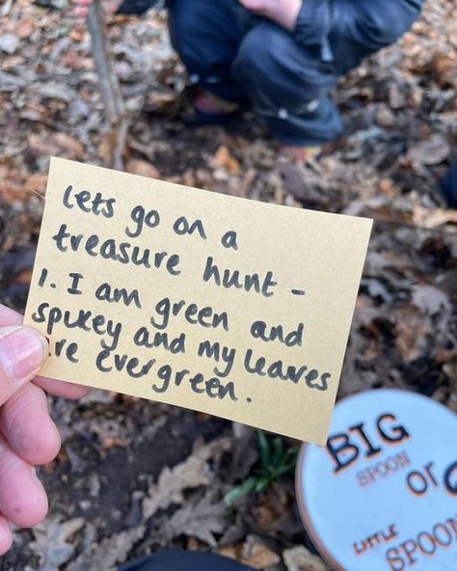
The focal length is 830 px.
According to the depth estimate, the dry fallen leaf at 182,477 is 69.4 cm from the camera.
